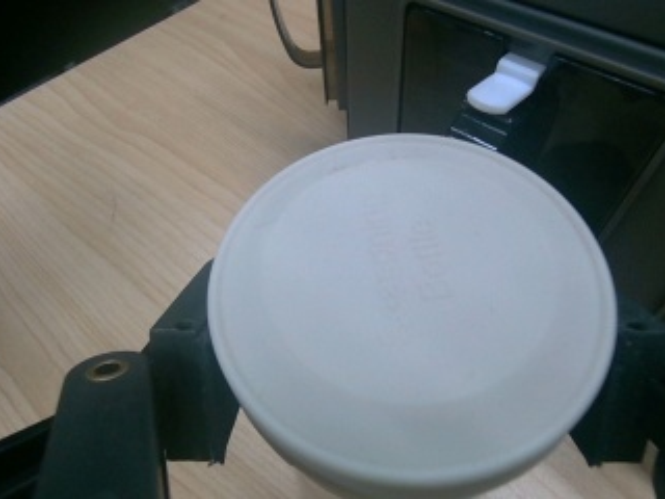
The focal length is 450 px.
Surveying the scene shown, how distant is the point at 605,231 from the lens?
186mm

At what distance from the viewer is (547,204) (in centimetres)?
8.4

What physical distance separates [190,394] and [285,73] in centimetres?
38.5

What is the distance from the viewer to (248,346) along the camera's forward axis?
70 mm

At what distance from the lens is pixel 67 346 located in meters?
0.264

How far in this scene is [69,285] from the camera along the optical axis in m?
0.289

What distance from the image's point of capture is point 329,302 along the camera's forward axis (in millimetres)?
74

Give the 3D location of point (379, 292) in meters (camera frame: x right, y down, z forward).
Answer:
(0.008, 0.007, 0.075)

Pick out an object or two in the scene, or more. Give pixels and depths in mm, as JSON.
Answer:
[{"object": "white lid", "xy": [412, 312], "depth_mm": 72}]

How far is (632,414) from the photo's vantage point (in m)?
0.072

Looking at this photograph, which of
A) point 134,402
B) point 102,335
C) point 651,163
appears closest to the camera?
point 134,402

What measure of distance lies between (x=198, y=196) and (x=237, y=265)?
0.867 feet

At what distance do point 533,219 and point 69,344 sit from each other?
26.9 cm

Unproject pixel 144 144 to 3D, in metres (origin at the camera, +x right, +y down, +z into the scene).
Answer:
(-0.151, -0.085, 0.368)

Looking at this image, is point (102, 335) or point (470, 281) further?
point (102, 335)

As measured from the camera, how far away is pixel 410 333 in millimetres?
70

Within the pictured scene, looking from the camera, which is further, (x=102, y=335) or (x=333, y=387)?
(x=102, y=335)

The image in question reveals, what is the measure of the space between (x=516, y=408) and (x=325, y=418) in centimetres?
2.7
